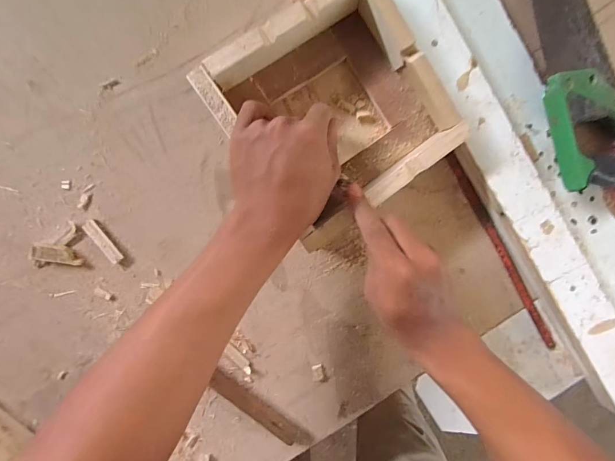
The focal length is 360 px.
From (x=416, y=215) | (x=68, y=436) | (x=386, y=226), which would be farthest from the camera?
(x=416, y=215)

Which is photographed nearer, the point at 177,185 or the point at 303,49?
the point at 303,49

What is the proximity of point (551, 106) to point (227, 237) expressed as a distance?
35.3 cm

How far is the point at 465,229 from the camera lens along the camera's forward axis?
16.04 inches

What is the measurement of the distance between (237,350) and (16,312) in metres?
0.242

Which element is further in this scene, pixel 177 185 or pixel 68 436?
pixel 177 185

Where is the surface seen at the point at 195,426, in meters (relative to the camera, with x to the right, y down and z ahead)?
(-0.126, 0.225, 0.442)

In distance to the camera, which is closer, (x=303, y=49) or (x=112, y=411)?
(x=112, y=411)

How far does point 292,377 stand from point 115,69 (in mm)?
391

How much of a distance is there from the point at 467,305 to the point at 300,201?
25.3cm

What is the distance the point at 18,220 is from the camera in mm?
408

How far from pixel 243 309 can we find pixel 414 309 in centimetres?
14.2

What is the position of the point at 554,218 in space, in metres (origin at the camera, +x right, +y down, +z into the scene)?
(0.268, -0.013, 0.372)

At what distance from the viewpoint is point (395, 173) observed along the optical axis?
339 millimetres

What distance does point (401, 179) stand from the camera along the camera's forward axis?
33.8 cm

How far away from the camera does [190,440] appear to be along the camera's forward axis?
1.451 feet

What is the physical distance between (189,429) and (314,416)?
14.4 cm

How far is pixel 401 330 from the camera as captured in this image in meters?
0.322

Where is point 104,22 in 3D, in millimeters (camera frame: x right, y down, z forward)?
(-211, -218, 381)

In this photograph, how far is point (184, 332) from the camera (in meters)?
0.267

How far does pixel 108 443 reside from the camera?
0.769 ft

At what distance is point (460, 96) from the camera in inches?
13.98

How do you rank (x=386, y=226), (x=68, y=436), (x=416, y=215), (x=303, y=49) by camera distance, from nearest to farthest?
1. (x=68, y=436)
2. (x=386, y=226)
3. (x=303, y=49)
4. (x=416, y=215)
